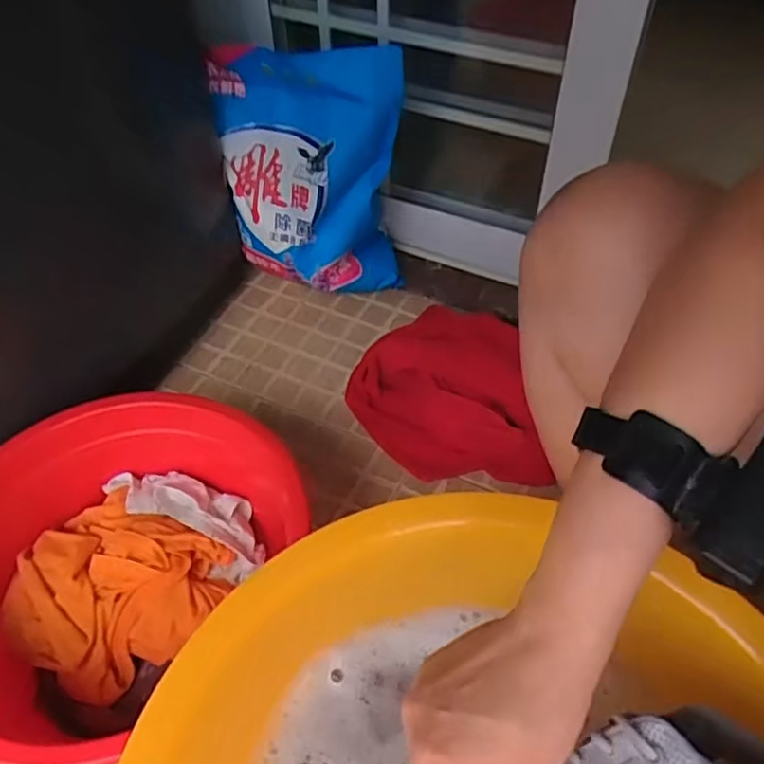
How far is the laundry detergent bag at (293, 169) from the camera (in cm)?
98.4
